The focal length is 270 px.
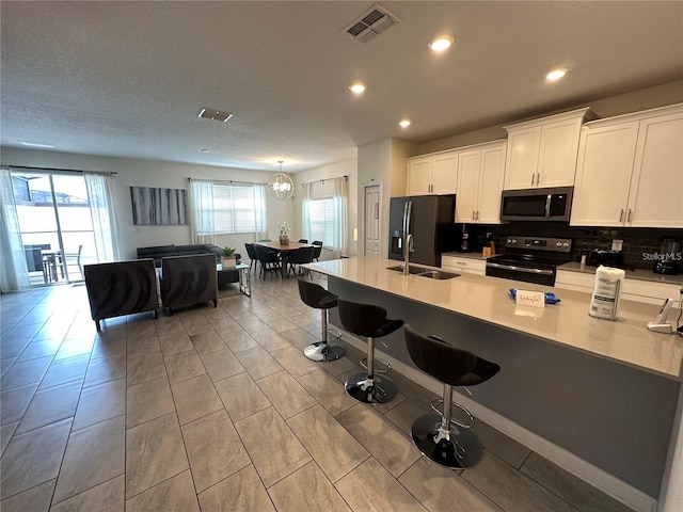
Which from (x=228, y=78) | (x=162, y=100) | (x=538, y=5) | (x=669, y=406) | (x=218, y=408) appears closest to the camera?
(x=669, y=406)

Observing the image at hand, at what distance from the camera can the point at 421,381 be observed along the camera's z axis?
2365 mm

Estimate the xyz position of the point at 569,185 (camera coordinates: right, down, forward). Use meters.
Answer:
(2.54, -0.79, 2.99)

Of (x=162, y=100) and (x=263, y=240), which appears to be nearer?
(x=162, y=100)

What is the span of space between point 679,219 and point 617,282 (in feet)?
6.62

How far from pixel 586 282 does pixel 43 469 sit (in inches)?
181

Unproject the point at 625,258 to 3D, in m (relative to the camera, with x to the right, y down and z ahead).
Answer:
(3.11, 0.03, 2.93)

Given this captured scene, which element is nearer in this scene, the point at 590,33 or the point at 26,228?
the point at 590,33

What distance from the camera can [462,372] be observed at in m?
1.38

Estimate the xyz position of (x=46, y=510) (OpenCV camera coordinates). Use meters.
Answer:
(-1.52, 1.31, 1.38)

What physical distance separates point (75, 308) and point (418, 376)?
546cm

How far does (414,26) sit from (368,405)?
2786mm

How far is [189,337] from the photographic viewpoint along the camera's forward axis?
333 centimetres

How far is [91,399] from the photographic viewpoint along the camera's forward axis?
7.32 feet

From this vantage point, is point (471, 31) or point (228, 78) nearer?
point (471, 31)

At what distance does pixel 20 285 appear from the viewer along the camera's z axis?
209 inches

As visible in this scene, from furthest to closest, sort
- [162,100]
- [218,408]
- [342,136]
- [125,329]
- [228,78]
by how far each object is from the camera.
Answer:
[342,136]
[125,329]
[162,100]
[228,78]
[218,408]

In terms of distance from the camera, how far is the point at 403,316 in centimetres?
248

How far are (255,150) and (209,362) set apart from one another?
4268 mm

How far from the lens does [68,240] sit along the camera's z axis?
5.89 metres

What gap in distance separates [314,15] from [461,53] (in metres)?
1.21

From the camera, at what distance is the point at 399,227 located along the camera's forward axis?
4484 mm

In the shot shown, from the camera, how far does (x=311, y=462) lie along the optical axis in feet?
5.41
